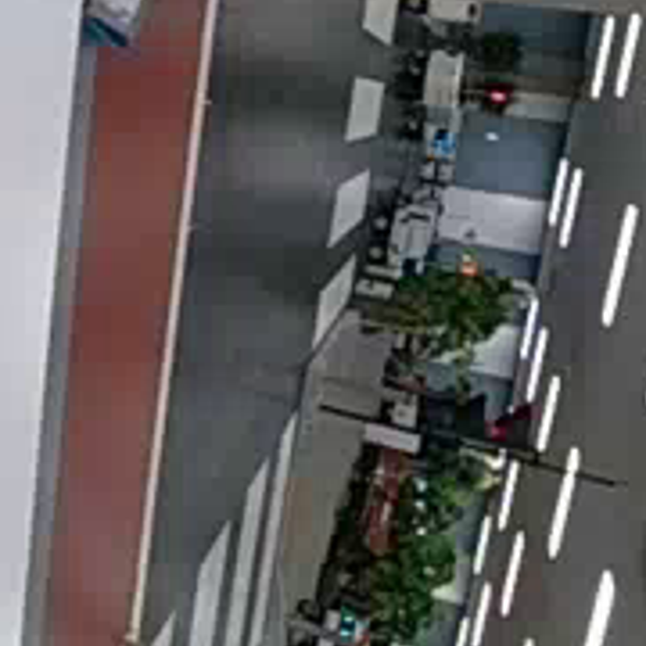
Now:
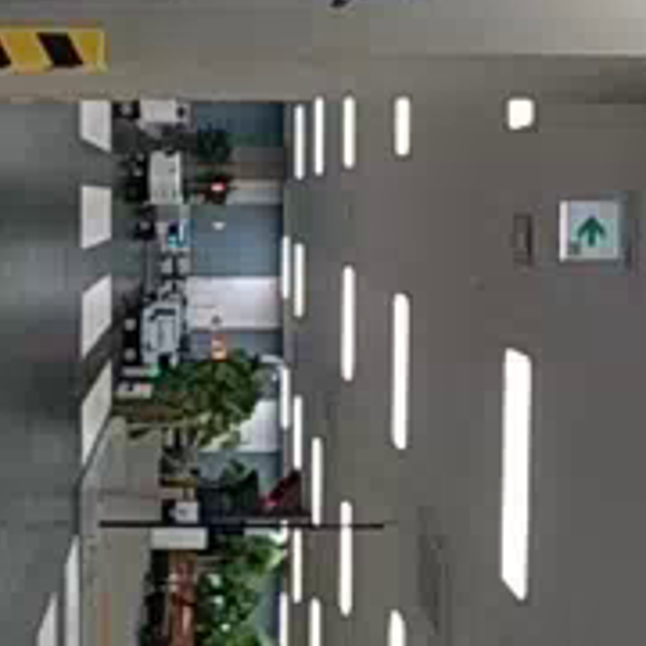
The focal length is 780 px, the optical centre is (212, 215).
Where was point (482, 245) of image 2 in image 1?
out of view
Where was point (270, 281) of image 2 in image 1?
[538, 204]
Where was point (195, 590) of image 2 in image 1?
[399, 489]
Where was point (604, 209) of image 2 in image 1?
out of view
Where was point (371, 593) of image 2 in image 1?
[584, 546]
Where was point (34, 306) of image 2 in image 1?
[291, 190]
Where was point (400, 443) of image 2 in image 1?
out of view
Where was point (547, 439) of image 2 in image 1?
out of view
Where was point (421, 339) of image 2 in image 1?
out of view
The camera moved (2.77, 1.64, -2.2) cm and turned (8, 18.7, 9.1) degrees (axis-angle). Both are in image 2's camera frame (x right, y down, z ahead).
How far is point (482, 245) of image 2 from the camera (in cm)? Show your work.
In image 1: out of view, so can't triangulate
Depth by eye ≈ 463.8 cm
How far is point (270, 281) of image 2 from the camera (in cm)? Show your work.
In image 1: (538, 204)
Lens distortion: small
Corrected for the turn = (538, 204) rotated by (-8, -18.7, -9.1) degrees = (271, 282)
Disparity in x = 271 − 270 = 1 px, too small to triangulate
Depth by eye ≈ 1147.3 cm
